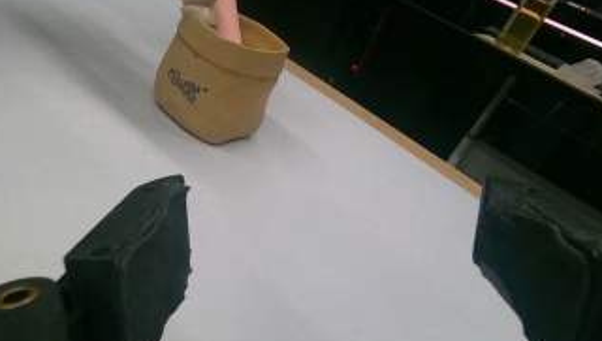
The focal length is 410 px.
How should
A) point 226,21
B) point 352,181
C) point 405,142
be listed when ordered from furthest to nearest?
point 405,142, point 352,181, point 226,21

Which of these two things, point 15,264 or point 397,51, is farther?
point 397,51

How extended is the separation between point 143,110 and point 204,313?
6.88 inches

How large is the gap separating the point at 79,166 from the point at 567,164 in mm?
1708

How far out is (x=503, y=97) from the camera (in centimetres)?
153.1

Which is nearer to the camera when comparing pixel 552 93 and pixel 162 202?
pixel 162 202

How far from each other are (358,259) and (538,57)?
1.23m

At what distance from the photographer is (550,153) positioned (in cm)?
154.3

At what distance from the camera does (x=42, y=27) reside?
0.34m

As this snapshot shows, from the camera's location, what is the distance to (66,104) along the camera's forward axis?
267 millimetres

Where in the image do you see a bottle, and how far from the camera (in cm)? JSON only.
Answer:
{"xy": [535, 19], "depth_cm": 110.8}

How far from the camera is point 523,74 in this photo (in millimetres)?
1039

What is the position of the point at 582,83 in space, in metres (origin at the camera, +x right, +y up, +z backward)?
(0.737, 0.227, -1.076)

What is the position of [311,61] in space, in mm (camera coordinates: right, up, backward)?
(42, 451, -1696)

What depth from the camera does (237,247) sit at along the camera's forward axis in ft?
0.73

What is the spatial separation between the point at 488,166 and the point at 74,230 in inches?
66.26

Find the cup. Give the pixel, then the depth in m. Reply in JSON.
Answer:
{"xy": [219, 89], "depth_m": 0.272}

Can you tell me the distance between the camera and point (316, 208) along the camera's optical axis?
281mm

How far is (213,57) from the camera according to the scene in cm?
26.2
